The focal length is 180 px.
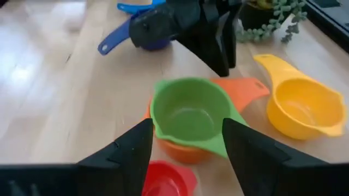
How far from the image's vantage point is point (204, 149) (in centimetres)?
14.7

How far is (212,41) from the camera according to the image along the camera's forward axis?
0.180 metres

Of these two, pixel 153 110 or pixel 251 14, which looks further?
pixel 251 14

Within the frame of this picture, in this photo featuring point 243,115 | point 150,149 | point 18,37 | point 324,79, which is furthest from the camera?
point 18,37

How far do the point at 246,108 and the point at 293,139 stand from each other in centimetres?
6.3

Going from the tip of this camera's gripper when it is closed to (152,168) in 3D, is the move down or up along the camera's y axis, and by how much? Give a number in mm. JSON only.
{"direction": "down", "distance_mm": 48}

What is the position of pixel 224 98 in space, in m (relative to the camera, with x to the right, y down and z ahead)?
(0.050, 0.001, 0.175)

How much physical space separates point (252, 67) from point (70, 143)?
0.926 ft

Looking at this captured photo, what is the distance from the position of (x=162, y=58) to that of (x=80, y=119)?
0.160m

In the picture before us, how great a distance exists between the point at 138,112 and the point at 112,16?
28.3 cm

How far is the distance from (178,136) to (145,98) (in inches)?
3.44

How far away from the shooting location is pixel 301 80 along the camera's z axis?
0.215 m

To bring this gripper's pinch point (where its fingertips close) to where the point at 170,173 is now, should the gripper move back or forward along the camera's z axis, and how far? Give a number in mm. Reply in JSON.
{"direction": "forward", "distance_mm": 55}

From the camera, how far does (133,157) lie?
0.217 ft

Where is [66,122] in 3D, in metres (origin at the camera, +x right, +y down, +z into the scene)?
(-0.142, 0.033, 0.230)

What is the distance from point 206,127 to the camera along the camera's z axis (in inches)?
7.63

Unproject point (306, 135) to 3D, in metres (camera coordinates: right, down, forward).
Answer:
(0.139, 0.040, 0.184)

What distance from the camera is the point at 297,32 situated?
30.3 centimetres

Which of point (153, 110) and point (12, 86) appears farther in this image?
point (12, 86)

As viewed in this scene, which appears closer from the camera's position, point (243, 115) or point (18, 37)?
point (243, 115)

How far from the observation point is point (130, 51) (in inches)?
12.59

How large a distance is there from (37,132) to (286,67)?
1.089 feet

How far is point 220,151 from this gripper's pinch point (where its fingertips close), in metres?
0.052

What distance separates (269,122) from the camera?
221 mm

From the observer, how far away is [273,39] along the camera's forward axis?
32.7 centimetres

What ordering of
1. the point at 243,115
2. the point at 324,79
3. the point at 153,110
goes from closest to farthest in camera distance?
1. the point at 153,110
2. the point at 243,115
3. the point at 324,79

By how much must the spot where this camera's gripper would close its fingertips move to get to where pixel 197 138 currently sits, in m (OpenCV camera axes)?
(0.014, 0.025, 0.077)
